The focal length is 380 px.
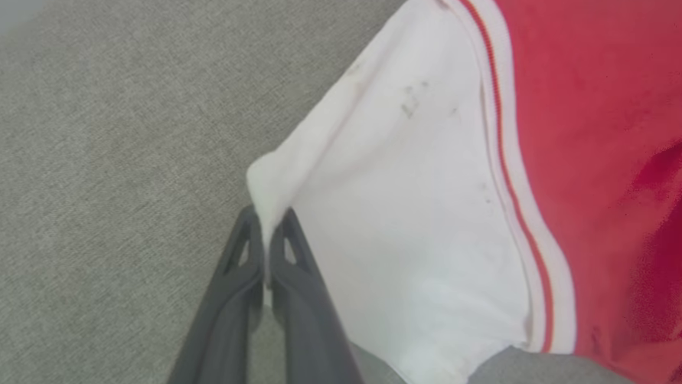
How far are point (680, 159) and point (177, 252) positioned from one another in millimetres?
233

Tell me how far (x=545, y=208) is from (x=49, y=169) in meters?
0.229

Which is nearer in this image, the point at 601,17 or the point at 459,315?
the point at 459,315

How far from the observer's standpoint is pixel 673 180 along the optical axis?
18.3 cm

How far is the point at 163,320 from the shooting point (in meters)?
0.152

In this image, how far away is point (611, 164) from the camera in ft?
0.602

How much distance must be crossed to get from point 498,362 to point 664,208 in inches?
3.89

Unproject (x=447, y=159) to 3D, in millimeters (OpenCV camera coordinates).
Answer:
(45, -14, 168)

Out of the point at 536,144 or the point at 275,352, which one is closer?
the point at 275,352

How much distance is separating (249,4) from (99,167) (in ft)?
0.374

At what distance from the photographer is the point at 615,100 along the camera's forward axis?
0.625 feet

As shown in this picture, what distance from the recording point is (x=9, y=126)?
0.168m

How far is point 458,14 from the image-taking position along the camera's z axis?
0.166m

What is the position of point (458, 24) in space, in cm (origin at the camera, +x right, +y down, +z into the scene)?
(4.9, -7.1, 16.6)

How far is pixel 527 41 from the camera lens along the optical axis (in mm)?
180

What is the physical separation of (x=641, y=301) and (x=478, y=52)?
0.125m

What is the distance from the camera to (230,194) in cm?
16.7

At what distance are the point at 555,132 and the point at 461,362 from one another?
10.9 cm

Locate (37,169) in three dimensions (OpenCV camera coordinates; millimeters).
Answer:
(-148, -11, 163)

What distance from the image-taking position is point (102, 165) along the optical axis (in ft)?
0.542
